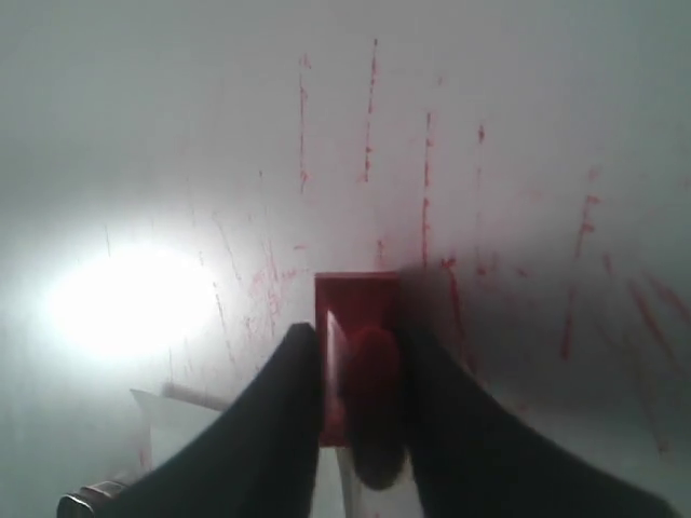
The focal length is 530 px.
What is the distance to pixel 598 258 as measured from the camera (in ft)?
0.334

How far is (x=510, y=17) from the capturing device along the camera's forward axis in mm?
113

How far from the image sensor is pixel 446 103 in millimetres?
122

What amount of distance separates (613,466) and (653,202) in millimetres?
50

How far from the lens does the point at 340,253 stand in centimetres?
14.8

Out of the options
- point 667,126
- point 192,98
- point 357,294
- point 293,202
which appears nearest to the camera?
point 667,126

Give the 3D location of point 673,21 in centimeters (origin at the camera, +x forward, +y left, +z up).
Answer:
(9.3, -5.7, 3.7)

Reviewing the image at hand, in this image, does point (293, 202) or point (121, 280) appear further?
point (121, 280)

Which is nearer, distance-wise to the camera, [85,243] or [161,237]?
[161,237]

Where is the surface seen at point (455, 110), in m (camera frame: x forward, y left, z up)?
(0.121, -0.025, 0.028)

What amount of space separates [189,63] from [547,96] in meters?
0.142

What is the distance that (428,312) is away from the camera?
0.428ft

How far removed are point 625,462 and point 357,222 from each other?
0.079 metres

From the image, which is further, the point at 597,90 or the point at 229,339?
the point at 229,339

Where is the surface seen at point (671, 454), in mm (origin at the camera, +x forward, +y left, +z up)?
(95, -58, -39)

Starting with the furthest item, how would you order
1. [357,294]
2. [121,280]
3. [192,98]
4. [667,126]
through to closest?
[121,280] → [192,98] → [357,294] → [667,126]

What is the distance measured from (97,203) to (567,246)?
240mm

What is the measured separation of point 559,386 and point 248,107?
12.4 cm

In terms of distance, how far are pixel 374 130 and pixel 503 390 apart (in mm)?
70

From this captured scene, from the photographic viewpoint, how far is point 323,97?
0.150 meters

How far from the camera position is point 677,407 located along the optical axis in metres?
0.095

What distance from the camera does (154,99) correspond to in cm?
22.4

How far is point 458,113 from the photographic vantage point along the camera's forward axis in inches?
4.74
